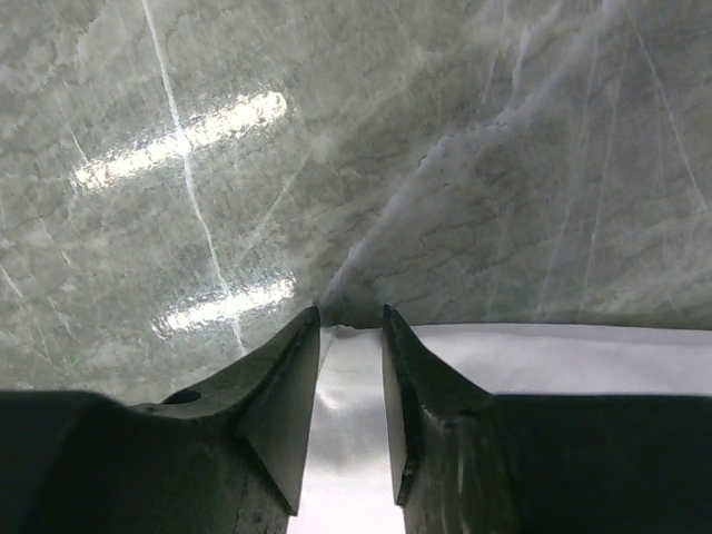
Pick the farther one: the spot at (x=129, y=325) or the spot at (x=228, y=95). Use a full sentence. Answer: Comparing the spot at (x=228, y=95) and the spot at (x=129, y=325), the more distant object is the spot at (x=129, y=325).
Which lies at the greater depth: the spot at (x=654, y=500) or the spot at (x=434, y=339)? Use a full sentence. Answer: Of the spot at (x=654, y=500) and the spot at (x=434, y=339), the camera is farther from the spot at (x=434, y=339).
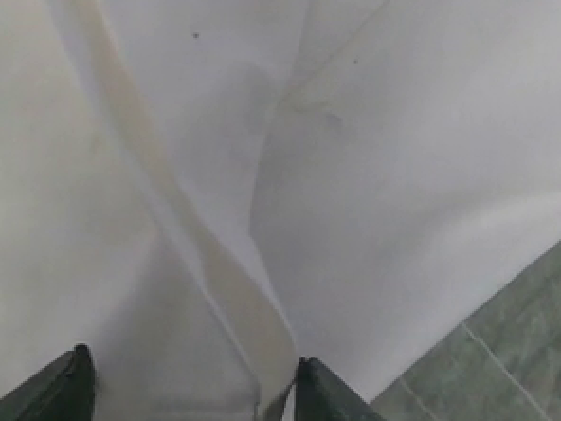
Pick the farther one: the spot at (x=508, y=27) or the spot at (x=8, y=2). Use a full sentence. Answer: Comparing the spot at (x=8, y=2) and the spot at (x=508, y=27), the more distant object is the spot at (x=508, y=27).
Which lies at the greater depth: the spot at (x=400, y=35) or the spot at (x=48, y=311)? Use a full sentence. Answer: Of the spot at (x=400, y=35) and the spot at (x=48, y=311), the camera is farther from the spot at (x=400, y=35).
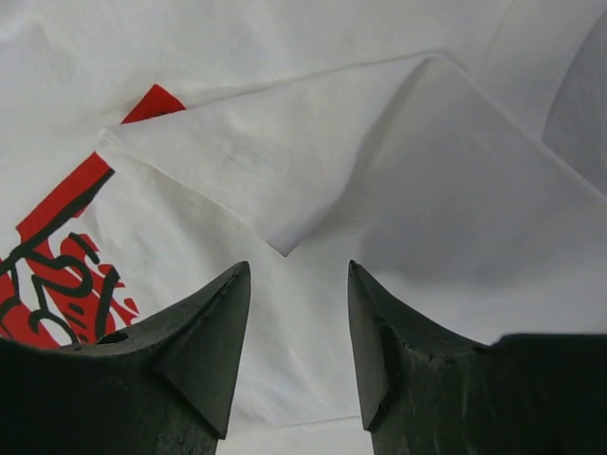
Pick the farther one: the spot at (x=353, y=80) or the spot at (x=35, y=198). Use a full sentence. Answer: Comparing the spot at (x=35, y=198) and the spot at (x=353, y=80), the more distant object is the spot at (x=35, y=198).
Which lies at the greater depth: the spot at (x=51, y=43) or the spot at (x=578, y=150)? Use a full sentence. Answer: Of the spot at (x=51, y=43) and the spot at (x=578, y=150), the camera is farther from the spot at (x=51, y=43).
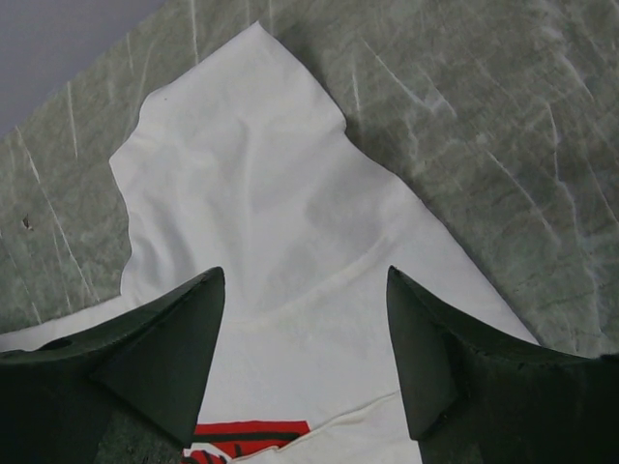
Pick the farther one: the spot at (x=63, y=167) or the spot at (x=339, y=363). Use a full sentence. Answer: Comparing the spot at (x=339, y=363) and the spot at (x=63, y=167), the more distant object is the spot at (x=63, y=167).
Which lies at the greater depth: the spot at (x=176, y=320) or the spot at (x=521, y=95)? Use a full sentence. Answer: Of the spot at (x=176, y=320) and the spot at (x=521, y=95), the camera is farther from the spot at (x=521, y=95).
